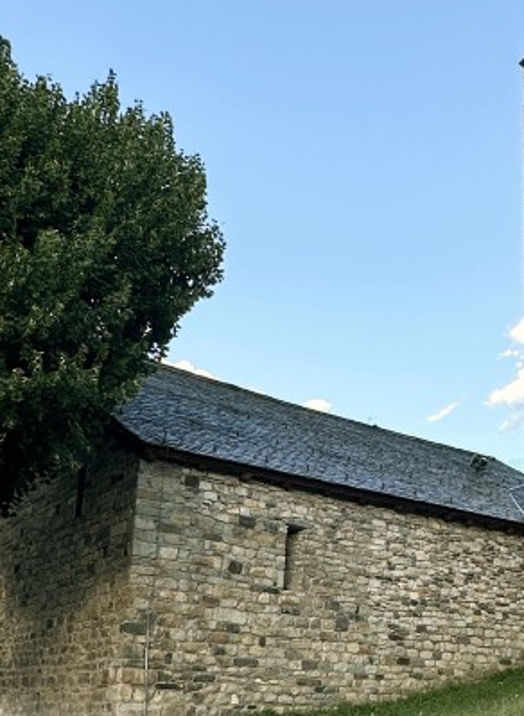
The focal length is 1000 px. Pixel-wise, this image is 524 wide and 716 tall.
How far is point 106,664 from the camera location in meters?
16.2

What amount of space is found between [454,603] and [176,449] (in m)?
7.41

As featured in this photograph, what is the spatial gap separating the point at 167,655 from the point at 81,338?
5.33 meters

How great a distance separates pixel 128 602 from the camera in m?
16.2

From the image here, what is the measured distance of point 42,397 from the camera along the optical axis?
47.4 ft

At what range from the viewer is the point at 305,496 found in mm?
18720

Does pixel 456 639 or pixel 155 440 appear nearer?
pixel 155 440

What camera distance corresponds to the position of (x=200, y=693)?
53.9ft

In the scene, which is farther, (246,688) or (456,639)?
(456,639)

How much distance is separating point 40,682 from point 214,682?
3.48m

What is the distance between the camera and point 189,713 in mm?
16252

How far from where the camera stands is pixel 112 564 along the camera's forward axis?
55.4 feet

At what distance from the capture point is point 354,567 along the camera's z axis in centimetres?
1901

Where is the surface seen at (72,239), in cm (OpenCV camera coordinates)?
(-282, -177, 1513)

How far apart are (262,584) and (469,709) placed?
407cm

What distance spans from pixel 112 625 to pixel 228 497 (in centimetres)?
294

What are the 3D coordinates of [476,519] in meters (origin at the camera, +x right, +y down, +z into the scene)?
(4.60, 3.47, 21.35)

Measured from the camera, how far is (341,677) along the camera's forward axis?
718 inches

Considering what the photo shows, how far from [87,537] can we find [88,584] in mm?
890

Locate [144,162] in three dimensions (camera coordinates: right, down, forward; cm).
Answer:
(-195, -325, 1678)

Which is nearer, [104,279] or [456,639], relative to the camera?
[104,279]
